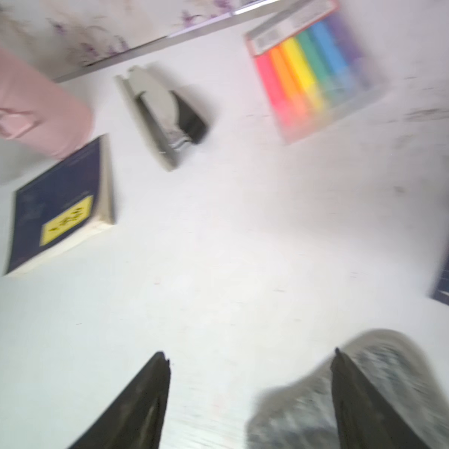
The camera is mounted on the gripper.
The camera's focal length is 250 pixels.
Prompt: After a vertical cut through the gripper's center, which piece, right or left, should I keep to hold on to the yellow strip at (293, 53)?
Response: right

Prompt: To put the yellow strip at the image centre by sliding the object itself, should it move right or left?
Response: left

